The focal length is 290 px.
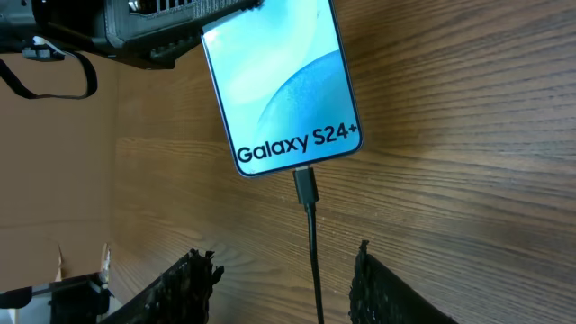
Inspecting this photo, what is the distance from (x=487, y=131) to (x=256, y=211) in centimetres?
29.1

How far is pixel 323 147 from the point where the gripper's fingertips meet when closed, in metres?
0.09

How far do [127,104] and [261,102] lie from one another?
734 mm

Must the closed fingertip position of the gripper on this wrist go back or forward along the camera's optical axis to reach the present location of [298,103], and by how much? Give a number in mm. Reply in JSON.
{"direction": "forward", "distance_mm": 70}

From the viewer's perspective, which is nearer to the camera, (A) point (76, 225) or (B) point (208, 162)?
(B) point (208, 162)

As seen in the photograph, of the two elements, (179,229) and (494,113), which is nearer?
(494,113)

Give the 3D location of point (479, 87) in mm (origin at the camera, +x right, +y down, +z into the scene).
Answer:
(161, -60, 240)

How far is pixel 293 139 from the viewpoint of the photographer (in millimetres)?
168

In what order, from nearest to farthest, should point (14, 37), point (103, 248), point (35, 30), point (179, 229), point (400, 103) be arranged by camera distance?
1. point (35, 30)
2. point (14, 37)
3. point (400, 103)
4. point (179, 229)
5. point (103, 248)

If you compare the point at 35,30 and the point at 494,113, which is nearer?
the point at 35,30

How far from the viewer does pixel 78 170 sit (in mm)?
756

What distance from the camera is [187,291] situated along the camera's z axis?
71 mm

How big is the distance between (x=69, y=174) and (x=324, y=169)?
719 millimetres

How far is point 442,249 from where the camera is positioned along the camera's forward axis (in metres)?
0.25

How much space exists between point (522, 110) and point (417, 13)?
0.13m

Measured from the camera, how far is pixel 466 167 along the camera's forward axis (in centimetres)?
24.4

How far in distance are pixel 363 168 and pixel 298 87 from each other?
169 mm

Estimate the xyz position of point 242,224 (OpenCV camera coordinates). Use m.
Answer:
(-0.064, 0.095, 0.435)

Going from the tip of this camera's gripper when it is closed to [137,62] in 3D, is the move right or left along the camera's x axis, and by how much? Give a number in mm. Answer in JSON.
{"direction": "left", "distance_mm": 95}

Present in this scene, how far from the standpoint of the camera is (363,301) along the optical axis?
0.09 m

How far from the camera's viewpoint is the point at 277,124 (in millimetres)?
168

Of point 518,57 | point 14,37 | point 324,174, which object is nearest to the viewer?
point 14,37

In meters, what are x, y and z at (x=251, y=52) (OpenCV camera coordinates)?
(-0.019, -0.061, 0.165)

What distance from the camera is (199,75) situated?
53.1 cm

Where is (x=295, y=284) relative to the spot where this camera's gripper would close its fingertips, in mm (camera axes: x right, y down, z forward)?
(13, 120, 269)

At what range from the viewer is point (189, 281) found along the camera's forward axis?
0.237 ft

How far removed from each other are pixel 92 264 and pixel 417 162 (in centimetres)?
88.0
